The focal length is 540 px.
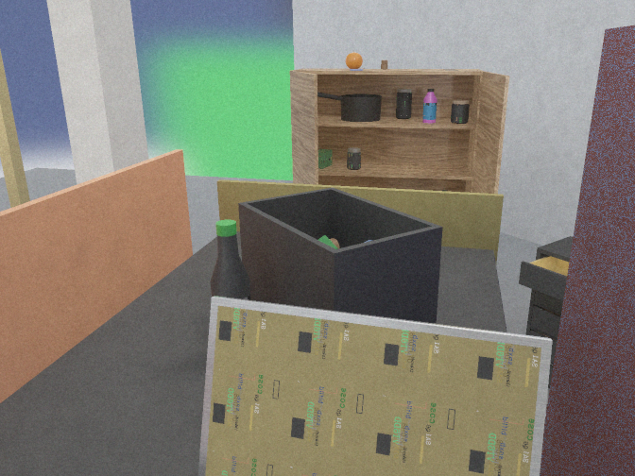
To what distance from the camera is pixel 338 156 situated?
2866mm

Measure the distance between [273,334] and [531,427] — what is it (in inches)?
10.68

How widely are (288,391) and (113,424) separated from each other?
303 millimetres

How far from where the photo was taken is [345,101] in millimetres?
2571

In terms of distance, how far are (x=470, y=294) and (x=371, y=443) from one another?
611mm

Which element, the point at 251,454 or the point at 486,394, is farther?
the point at 251,454

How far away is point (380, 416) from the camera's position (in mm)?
544

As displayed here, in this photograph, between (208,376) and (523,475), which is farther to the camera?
(208,376)

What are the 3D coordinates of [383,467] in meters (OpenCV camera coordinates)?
(0.067, 0.234, 0.544)

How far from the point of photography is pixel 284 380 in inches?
22.56

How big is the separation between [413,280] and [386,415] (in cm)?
30.0

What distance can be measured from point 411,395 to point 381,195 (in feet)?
2.844

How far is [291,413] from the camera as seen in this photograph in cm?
57.1

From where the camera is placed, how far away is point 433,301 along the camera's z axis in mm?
847

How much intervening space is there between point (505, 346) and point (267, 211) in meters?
0.559

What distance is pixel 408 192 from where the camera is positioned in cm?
133.6

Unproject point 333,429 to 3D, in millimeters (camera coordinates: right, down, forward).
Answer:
(16, 199, 558)

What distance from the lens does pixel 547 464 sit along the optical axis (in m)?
1.397

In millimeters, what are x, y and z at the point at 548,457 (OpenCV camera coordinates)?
(608, 577, 1391)

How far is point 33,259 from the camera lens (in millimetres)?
977
